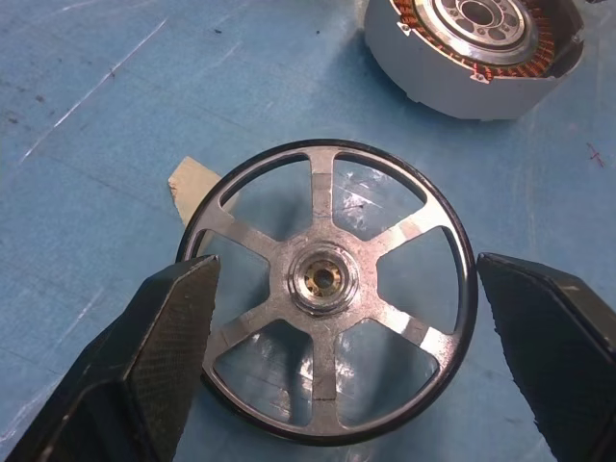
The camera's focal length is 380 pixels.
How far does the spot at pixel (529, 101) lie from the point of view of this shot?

6.2 in

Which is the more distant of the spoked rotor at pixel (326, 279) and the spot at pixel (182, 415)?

The spoked rotor at pixel (326, 279)

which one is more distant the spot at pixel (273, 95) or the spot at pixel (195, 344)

The spot at pixel (273, 95)

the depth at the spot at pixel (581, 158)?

7.0 in

